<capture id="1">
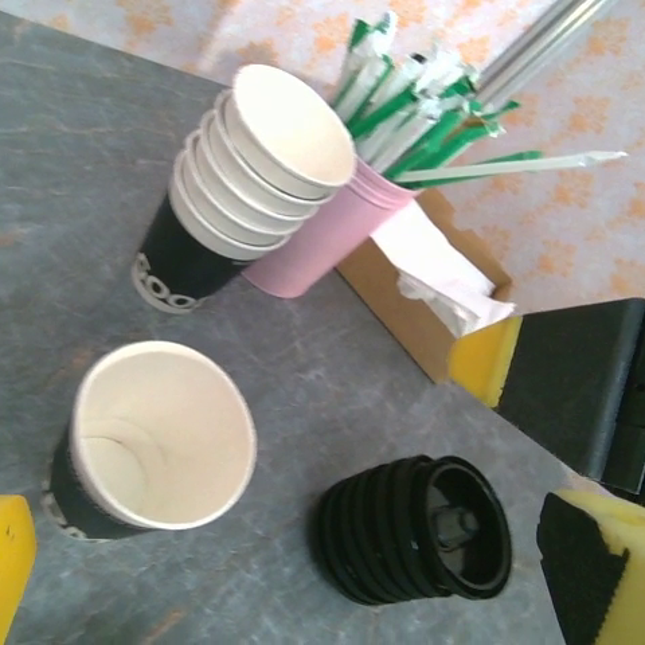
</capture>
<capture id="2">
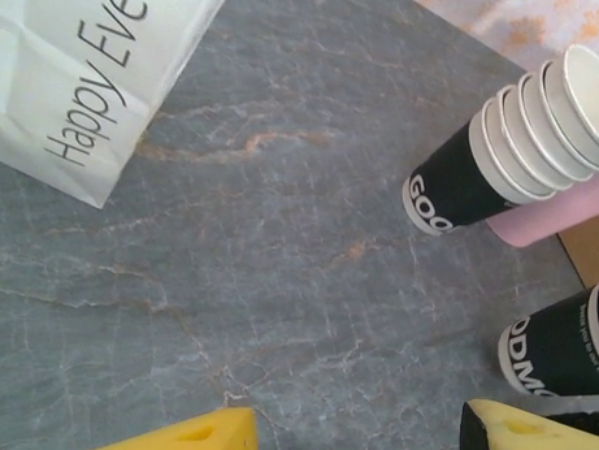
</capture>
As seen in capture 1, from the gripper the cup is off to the left.
